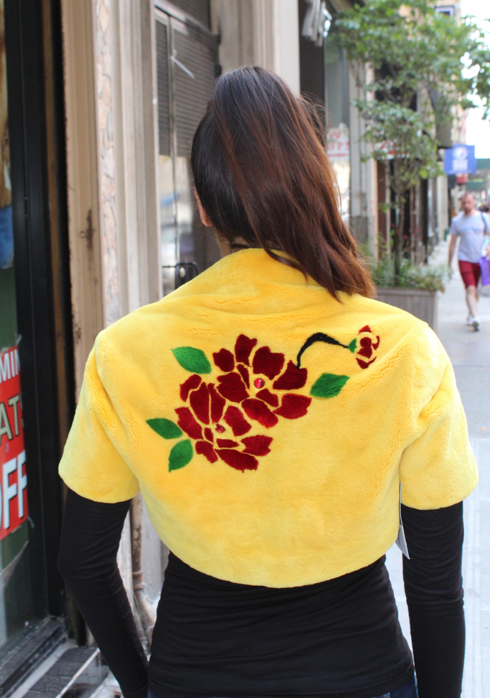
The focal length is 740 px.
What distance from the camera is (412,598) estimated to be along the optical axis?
1.22 m

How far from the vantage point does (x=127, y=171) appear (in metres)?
2.95

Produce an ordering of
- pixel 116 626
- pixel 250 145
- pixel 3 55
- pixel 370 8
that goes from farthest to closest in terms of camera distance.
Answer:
pixel 370 8
pixel 3 55
pixel 116 626
pixel 250 145

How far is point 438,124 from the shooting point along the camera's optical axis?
9477mm

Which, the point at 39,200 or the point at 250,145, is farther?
the point at 39,200

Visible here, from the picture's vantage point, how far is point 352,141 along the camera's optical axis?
34.6 feet

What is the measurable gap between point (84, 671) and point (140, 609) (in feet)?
1.24

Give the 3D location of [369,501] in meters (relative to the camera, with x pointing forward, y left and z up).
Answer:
(1.11, -0.19, -0.23)

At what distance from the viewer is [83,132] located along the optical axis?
2635mm

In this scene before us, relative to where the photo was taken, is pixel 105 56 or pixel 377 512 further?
pixel 105 56

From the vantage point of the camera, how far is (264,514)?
44.0 inches

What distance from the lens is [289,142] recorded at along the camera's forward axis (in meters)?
1.10

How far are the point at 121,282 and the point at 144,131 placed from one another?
2.32ft

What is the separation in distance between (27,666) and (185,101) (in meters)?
3.21

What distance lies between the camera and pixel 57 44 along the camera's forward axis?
259 cm

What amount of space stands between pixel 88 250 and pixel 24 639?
147cm

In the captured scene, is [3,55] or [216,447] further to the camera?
[3,55]

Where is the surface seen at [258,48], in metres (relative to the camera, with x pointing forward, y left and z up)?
(4.68, -0.08, 1.89)

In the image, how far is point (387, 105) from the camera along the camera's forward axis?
28.3 ft

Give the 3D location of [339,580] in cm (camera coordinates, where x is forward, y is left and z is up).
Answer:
(115, -15, -36)

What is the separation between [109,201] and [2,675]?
173 centimetres

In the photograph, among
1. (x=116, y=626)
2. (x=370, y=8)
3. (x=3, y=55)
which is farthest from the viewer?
(x=370, y=8)

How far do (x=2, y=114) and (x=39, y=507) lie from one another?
1.43 metres
